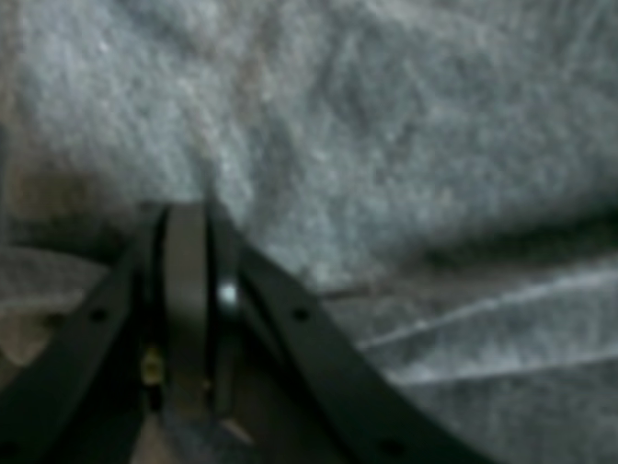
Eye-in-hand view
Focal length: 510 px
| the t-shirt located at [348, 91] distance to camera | 12 centimetres |
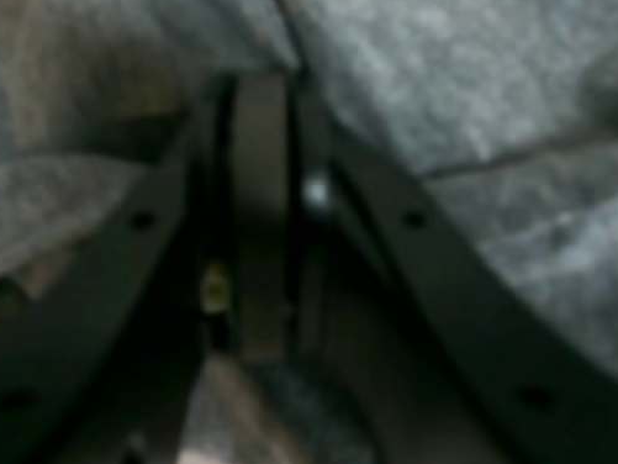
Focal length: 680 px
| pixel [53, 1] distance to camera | 12 centimetres |
